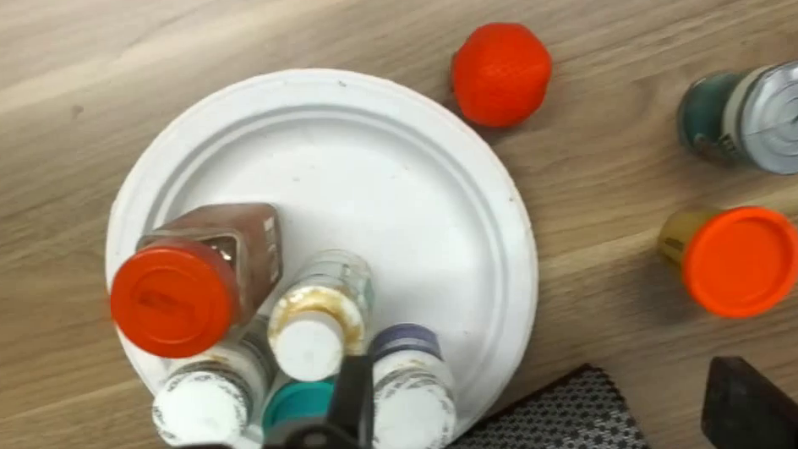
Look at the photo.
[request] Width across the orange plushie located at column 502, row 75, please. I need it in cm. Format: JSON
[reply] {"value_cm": 4.4}
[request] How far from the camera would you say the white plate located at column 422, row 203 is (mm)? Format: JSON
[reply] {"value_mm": 323}
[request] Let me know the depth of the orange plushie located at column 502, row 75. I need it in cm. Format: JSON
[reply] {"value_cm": 26.6}
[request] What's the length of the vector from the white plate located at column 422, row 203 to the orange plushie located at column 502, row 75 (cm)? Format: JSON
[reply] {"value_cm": 8.1}
